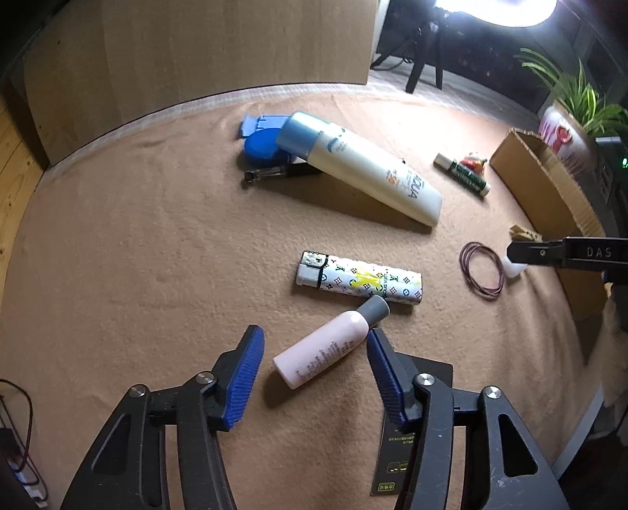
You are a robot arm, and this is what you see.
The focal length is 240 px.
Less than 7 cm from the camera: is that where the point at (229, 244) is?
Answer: No
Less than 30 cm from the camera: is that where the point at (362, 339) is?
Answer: Yes
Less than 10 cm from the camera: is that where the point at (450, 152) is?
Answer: No
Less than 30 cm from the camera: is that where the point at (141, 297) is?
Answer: Yes
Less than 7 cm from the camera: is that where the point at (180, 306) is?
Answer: No
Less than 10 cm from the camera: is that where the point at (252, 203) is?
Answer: No
